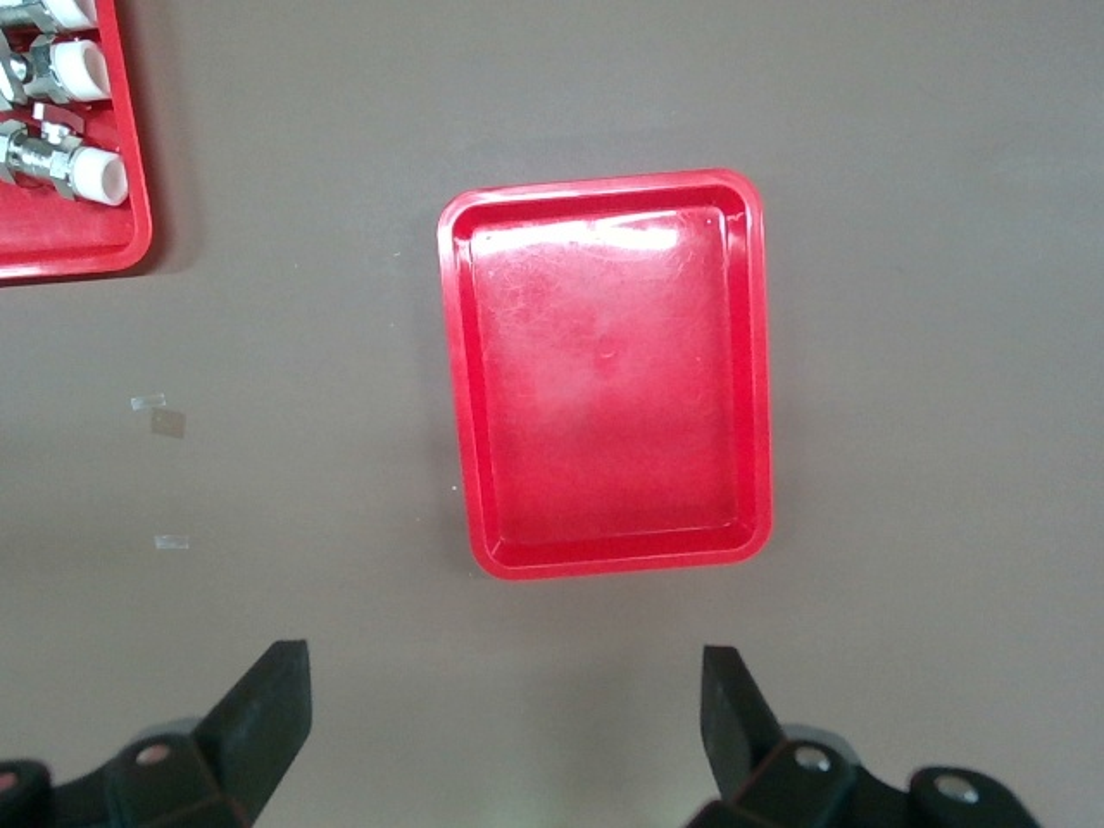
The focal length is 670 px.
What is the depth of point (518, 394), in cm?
59.0
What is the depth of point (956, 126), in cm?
55.2
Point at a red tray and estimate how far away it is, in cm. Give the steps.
Location: (608, 301)
Endpoints: (596, 181), (630, 570)
Apparent size = sqrt((630 - 596)^2 + (570 - 181)^2) = 390 px
True size: about 32.9 cm
Distance = focal length * true size / apparent size = 670 * 32.9 / 390 = 56.5 cm
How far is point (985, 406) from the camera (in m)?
0.59
